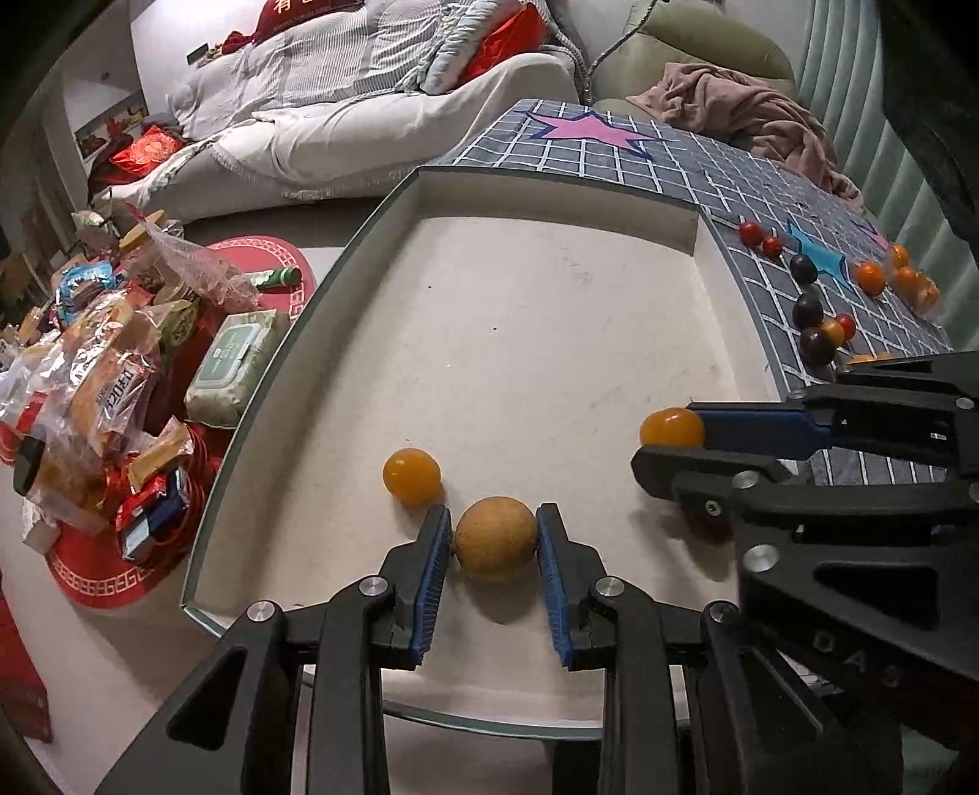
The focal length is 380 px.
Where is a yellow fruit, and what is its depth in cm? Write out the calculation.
Location: (494, 542)
Edge pixels: (453, 538), (536, 538)
Span in the image = 536 - 453 = 83 px
Actual span ≈ 2.4 cm
Distance from the camera = focal length × actual span / span in the image = 380 × 2.4 / 83 = 11.0 cm
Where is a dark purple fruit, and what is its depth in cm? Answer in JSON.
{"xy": [807, 313], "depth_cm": 18.4}
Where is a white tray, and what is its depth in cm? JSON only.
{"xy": [505, 324], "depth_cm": 17.9}
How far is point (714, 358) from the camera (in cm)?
17.3
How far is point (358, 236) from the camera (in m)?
0.17
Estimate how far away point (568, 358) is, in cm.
16.9
